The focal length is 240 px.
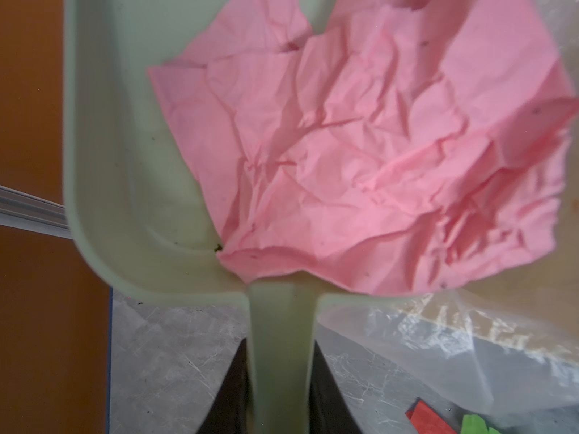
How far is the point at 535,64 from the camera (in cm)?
6.7

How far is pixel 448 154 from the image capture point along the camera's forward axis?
6.7 cm

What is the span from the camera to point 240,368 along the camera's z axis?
0.078m

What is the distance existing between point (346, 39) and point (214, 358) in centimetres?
45.2

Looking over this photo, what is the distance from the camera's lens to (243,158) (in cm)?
7.6

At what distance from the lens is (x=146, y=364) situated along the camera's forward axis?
1.412 feet

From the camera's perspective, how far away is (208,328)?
42.0 cm

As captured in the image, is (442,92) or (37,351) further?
(37,351)

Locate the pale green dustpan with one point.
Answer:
(120,195)

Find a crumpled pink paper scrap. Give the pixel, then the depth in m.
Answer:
[371, 150], 0.069 m

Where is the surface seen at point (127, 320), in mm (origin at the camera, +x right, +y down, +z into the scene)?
(-317, 190, 464)

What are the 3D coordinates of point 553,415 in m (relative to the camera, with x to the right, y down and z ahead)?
(0.300, 0.211, 0.295)

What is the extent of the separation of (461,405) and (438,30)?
1.182ft

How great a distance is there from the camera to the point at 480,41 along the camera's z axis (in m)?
0.065

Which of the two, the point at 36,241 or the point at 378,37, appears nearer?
the point at 378,37

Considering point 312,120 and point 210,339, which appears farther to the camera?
point 210,339

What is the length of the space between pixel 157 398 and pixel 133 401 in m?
0.052

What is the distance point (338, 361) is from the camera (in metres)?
0.360

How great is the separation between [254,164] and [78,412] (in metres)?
0.602
